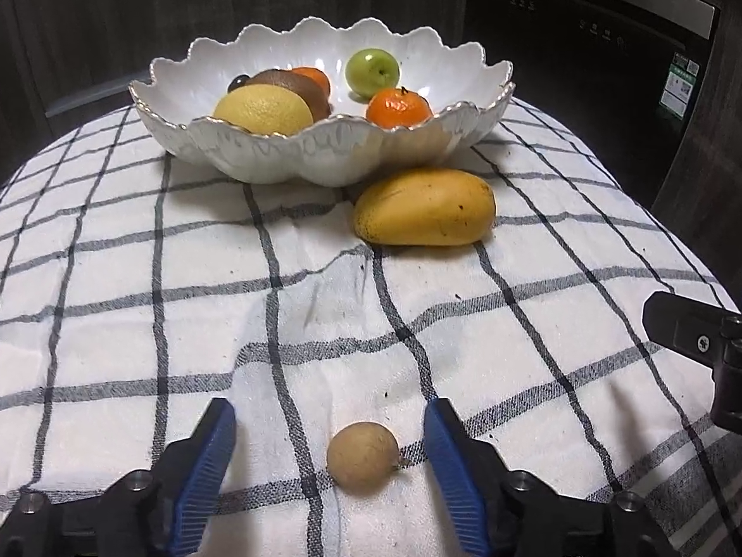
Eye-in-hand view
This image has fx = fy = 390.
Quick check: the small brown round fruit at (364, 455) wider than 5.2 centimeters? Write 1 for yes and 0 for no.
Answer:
0
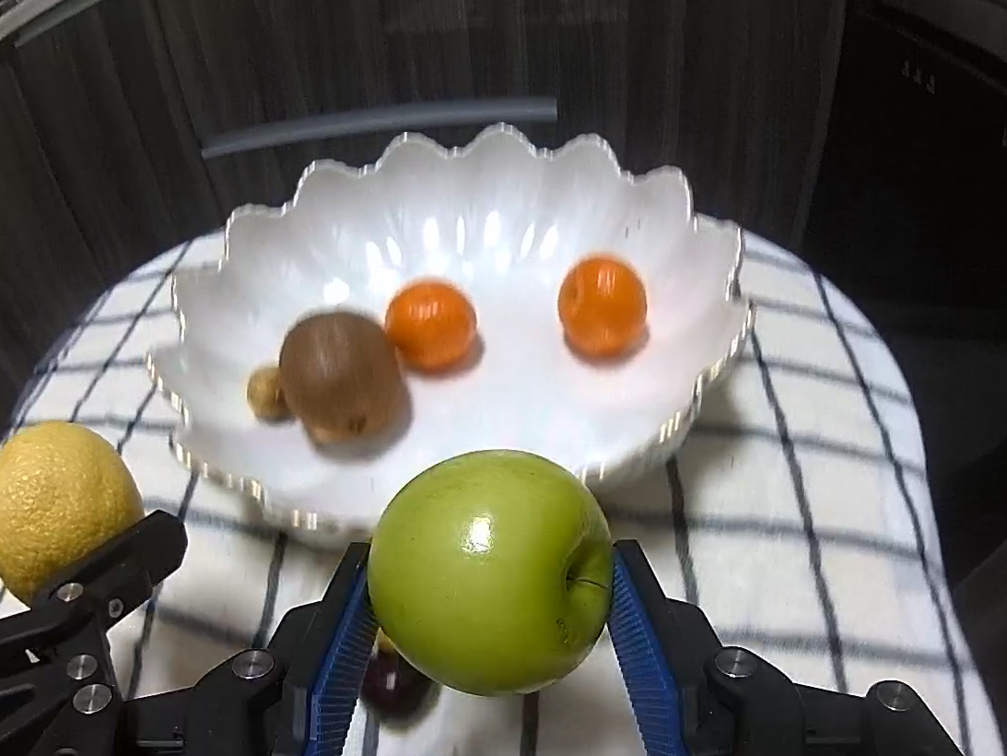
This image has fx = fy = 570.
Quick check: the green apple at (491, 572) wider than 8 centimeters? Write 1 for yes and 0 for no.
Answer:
0
